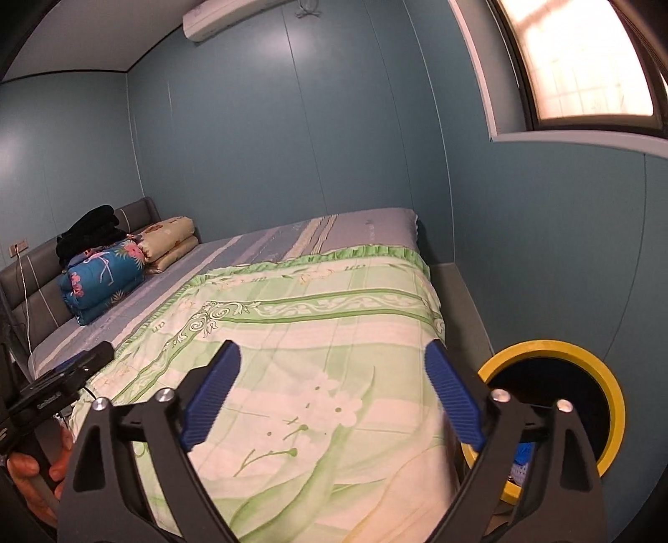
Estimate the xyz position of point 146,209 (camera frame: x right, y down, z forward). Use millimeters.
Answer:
(-1864, -618, 2020)

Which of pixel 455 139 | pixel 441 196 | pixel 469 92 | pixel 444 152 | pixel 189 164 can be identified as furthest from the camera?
pixel 189 164

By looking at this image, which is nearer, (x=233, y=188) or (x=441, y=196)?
(x=441, y=196)

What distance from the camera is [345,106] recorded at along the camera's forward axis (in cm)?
142.7

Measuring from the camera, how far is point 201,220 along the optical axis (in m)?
2.03

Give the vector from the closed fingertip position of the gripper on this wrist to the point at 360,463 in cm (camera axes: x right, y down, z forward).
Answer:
(3.3, 20.4, 12.6)

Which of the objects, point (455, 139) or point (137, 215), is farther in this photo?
point (137, 215)

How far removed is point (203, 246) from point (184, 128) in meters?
1.07

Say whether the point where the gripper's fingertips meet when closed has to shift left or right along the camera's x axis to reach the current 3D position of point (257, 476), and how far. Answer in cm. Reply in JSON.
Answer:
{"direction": "left", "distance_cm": 10.4}

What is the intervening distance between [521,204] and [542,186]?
0.490 feet

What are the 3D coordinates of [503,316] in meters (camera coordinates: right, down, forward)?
(0.665, 0.175, 0.832)

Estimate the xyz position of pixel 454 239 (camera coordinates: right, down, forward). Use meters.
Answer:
(0.850, -0.228, 1.654)

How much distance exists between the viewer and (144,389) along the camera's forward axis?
1.489 ft

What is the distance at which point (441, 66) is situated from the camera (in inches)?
36.71

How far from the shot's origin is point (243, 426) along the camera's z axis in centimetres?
34.7

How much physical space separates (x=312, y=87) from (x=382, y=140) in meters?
0.62

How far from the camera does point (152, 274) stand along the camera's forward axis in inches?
61.83

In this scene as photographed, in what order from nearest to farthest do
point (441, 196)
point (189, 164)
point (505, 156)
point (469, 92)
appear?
point (505, 156) < point (469, 92) < point (441, 196) < point (189, 164)

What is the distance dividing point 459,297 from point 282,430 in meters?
1.33

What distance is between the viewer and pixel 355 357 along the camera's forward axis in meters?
0.44

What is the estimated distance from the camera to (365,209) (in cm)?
171.6

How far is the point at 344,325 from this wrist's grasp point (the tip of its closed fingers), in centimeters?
41.3

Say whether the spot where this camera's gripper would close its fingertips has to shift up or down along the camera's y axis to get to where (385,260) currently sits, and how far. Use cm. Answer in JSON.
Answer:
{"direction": "up", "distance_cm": 7.1}

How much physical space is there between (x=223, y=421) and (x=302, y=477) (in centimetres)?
18.8

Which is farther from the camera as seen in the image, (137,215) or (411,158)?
(137,215)

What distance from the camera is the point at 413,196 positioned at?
1.60 m

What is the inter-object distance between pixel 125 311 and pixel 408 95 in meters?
2.12
